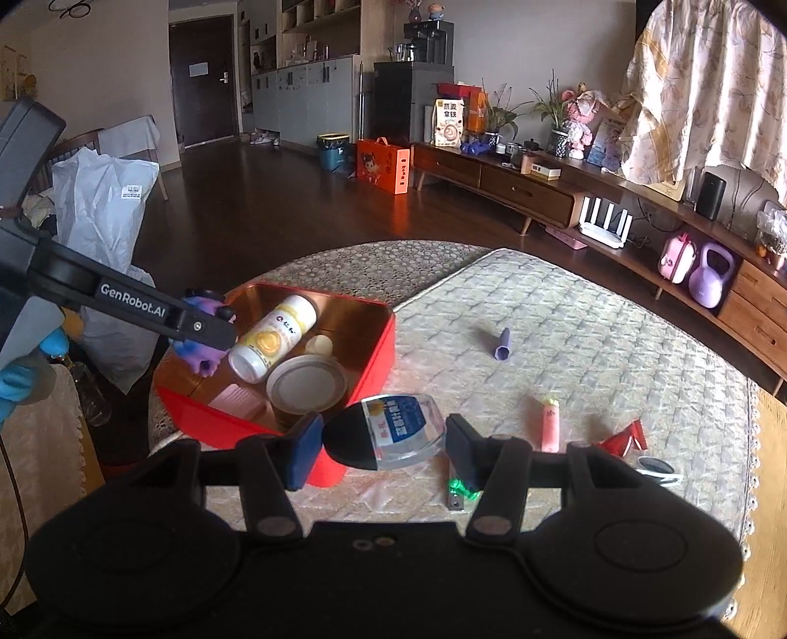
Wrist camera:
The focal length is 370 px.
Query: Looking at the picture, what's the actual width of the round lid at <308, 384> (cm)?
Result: 8cm
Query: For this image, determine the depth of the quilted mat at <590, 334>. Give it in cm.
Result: 45cm
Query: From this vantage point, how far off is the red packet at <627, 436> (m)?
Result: 0.29m
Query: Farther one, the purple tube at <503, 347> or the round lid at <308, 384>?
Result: The purple tube
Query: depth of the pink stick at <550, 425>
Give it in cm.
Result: 32cm
